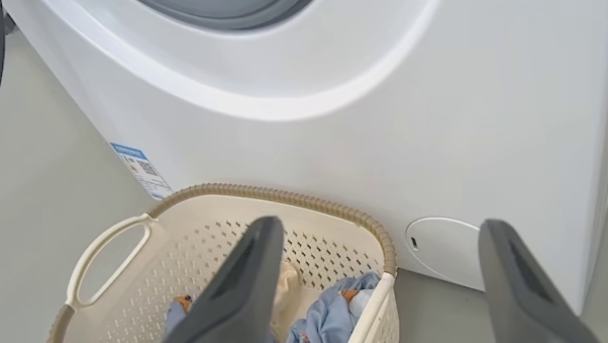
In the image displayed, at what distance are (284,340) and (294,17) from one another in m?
0.307

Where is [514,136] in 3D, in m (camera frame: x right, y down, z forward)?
(0.136, -0.022, 0.312)

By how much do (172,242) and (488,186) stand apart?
336 millimetres

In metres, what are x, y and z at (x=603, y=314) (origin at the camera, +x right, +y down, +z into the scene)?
(0.270, 0.130, 0.431)

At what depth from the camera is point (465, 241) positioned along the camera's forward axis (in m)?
0.421

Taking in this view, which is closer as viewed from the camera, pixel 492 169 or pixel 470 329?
pixel 492 169

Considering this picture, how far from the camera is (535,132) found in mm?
300

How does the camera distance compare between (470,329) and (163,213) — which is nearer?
(470,329)

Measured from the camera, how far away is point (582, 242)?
1.135ft

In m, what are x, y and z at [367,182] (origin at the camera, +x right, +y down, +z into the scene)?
(0.056, 0.010, 0.435)

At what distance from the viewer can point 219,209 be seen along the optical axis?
54.7 centimetres

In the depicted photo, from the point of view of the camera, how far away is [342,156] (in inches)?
16.81

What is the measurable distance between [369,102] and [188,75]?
0.207 m

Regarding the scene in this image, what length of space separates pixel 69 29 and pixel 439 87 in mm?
385

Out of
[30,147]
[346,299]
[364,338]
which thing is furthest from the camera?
[30,147]

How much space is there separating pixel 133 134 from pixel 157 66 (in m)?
0.142

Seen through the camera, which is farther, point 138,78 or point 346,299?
point 138,78

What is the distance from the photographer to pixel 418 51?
305mm

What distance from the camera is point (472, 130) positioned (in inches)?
12.89

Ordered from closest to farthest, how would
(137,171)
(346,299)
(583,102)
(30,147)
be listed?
1. (583,102)
2. (346,299)
3. (137,171)
4. (30,147)

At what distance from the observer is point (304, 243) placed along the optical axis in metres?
0.513

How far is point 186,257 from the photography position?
56.2 centimetres

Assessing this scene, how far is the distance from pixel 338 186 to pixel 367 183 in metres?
0.035
